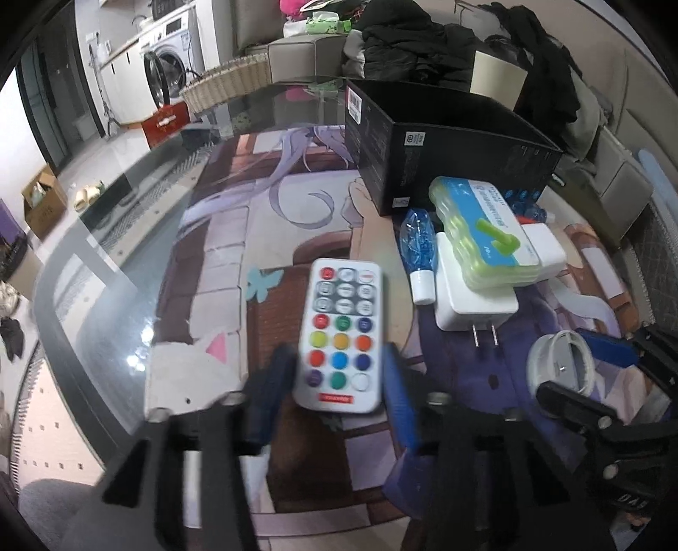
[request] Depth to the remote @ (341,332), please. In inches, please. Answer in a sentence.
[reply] The distance between the camera and the remote @ (341,332) comes out to 5.0 inches.
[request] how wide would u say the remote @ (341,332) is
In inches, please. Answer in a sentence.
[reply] The remote @ (341,332) measures 1.6 inches across.
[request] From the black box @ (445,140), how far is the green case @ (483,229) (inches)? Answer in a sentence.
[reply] The straight-line distance between the black box @ (445,140) and the green case @ (483,229) is 2.4 inches.
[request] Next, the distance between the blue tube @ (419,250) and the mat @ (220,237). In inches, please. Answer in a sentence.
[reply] The mat @ (220,237) lies at a distance from the blue tube @ (419,250) of about 5.2 inches.
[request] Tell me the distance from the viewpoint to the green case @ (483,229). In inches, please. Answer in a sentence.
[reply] Along the camera's viewing axis, the green case @ (483,229) is 4.8 inches out.
